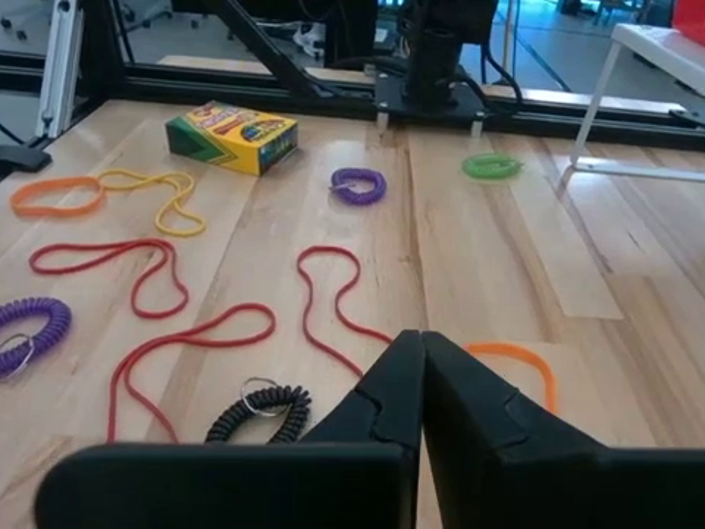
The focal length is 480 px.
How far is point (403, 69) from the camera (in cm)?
58.8
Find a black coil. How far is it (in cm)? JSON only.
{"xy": [273, 397], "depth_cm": 23.2}
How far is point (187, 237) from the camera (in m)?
0.34
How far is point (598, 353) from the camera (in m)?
0.29
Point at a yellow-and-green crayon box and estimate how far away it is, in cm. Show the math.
Location: (237, 138)
Edge pixels: (168, 123), (291, 151)
Span in pixels = sqrt((291 - 168)^2 + (151 - 123)^2) = 126 px
True span ≈ 11.1 cm
Depth = focal length * true span / span in pixels = 480 * 11.1 / 126 = 42.3 cm
